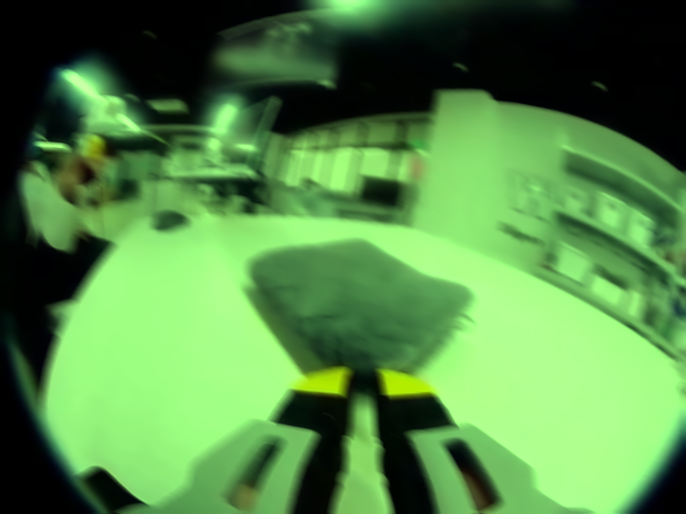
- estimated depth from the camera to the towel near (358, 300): 186 millimetres
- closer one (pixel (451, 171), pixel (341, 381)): Pixel (341, 381)
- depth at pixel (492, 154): 2196 millimetres
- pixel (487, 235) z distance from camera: 2432 millimetres
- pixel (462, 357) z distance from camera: 202 millimetres
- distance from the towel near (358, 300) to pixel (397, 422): 126 millimetres
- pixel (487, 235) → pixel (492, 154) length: 1022 millimetres
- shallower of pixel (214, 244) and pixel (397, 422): Pixel (397, 422)
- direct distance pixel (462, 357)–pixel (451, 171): 2930 millimetres
